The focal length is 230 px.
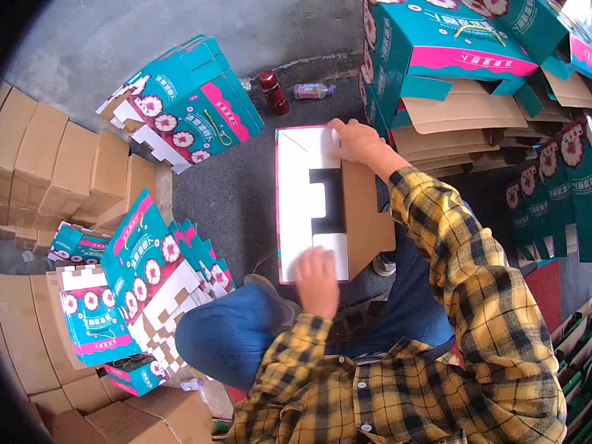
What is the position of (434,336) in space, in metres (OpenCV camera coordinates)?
(0.253, 0.219, 0.329)

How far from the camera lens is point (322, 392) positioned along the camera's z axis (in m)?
0.260

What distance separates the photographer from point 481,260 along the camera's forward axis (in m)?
0.189

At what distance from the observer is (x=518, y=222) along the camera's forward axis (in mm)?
573

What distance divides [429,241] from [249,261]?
2.291 feet

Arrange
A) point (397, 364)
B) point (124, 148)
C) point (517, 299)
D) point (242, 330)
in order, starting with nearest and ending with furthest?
point (517, 299) → point (397, 364) → point (242, 330) → point (124, 148)

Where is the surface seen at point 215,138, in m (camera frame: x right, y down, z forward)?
(-0.345, -0.346, 0.871)

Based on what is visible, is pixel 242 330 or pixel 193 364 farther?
pixel 242 330

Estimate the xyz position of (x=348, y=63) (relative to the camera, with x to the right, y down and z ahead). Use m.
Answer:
(0.204, -0.688, 0.793)

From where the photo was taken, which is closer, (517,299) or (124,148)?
(517,299)

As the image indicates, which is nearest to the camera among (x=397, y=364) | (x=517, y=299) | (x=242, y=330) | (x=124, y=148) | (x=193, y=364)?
(x=517, y=299)

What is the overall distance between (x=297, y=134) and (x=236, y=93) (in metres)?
0.418

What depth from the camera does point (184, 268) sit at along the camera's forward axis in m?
0.690

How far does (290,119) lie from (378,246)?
73.0cm

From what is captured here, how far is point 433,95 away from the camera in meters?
0.327

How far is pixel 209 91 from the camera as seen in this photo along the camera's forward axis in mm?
655

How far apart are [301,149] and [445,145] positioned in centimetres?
33.8

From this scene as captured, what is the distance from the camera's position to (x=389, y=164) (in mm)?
315

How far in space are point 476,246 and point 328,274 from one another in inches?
9.63

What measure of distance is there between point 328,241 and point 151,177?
1077mm

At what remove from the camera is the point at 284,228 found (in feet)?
1.498

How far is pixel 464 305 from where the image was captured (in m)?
0.187
